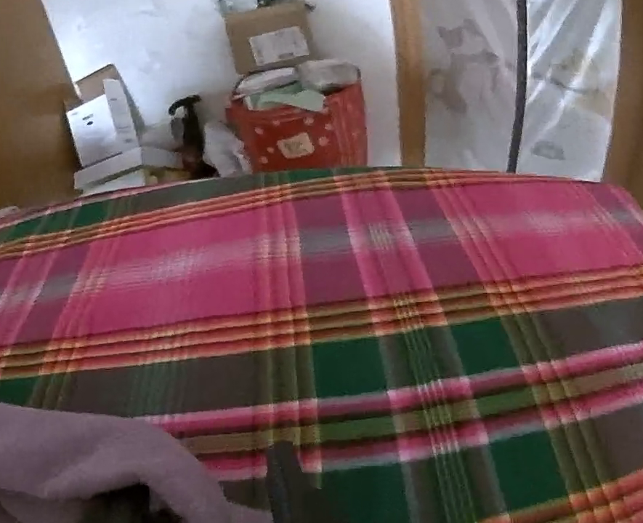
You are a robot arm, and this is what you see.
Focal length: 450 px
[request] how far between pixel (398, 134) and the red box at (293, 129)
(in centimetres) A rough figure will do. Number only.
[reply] 41
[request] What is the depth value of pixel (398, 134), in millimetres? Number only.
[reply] 1272
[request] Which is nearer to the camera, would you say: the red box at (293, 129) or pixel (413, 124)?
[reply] red box at (293, 129)
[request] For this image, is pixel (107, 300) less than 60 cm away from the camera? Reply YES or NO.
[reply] YES
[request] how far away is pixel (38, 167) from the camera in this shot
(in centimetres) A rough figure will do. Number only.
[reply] 103
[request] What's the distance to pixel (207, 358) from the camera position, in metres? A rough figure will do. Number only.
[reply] 0.24
